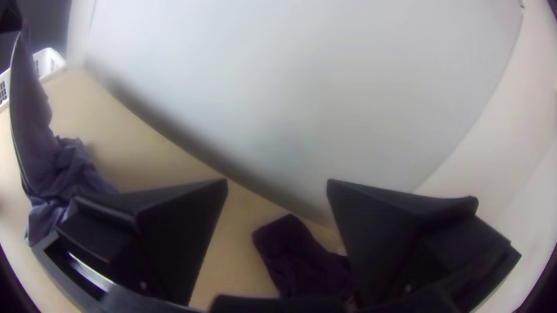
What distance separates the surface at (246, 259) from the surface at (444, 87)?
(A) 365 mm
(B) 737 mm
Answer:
(B) 737 mm
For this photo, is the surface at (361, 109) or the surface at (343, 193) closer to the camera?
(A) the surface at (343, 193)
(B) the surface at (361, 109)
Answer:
(A) the surface at (343, 193)
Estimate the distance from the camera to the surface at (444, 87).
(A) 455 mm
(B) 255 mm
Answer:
(A) 455 mm
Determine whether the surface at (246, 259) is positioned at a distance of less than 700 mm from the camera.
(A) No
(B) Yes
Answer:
(B) Yes
